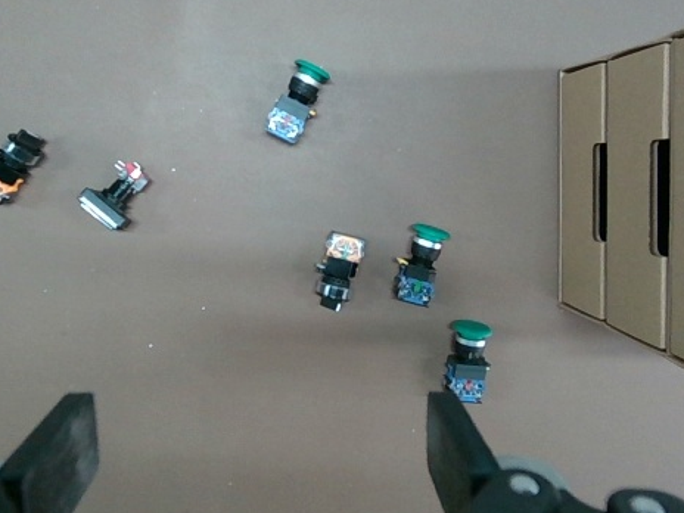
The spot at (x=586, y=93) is 2.0 in above the table.
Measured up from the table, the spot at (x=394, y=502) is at 0.0 in.
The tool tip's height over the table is 16.6 in.
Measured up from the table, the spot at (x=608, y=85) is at 3.6 in.
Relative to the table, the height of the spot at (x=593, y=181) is 2.7 in.
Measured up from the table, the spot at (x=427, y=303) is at 1.0 in.
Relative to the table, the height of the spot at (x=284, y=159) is 0.0 in.
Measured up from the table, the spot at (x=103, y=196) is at 0.9 in.
